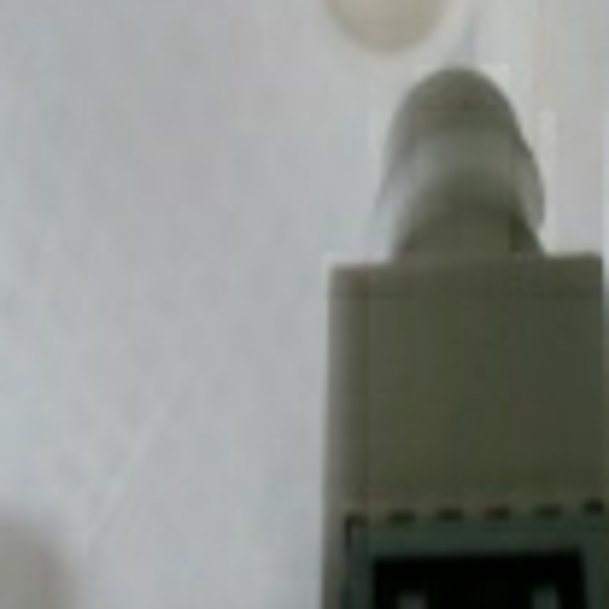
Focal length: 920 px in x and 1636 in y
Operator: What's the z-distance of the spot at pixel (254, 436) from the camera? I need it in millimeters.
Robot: 221 mm
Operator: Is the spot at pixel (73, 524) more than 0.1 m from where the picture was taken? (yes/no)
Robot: yes
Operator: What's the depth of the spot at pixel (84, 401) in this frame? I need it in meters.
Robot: 0.215 m
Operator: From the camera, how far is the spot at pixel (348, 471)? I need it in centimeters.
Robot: 8.5 cm
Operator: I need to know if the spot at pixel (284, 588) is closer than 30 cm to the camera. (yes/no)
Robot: yes
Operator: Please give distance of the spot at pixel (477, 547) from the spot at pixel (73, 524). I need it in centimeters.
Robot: 16.3 cm
